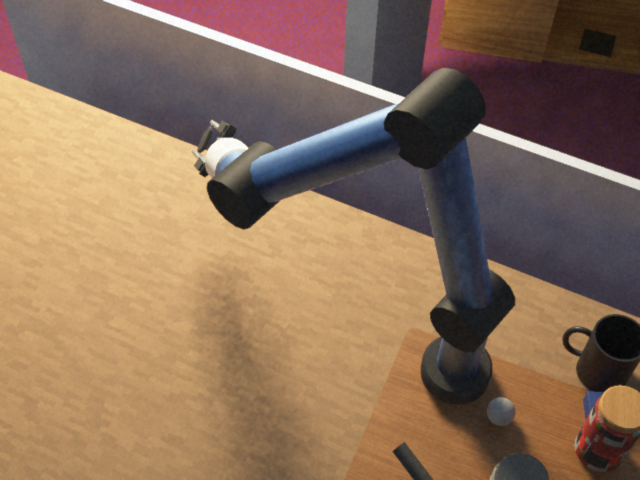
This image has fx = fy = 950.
the jar at pixel <610, 429> depth value:
1.31 metres.
depth at the ball at pixel <501, 411>:
1.43 metres.
the mug at pixel <614, 342> camera depth:
1.51 metres.
farthest of the spot at <472, 50> and the spot at <577, 168>:
The spot at <472, 50>.
the spot at <435, 133> range from camera:
1.08 metres.
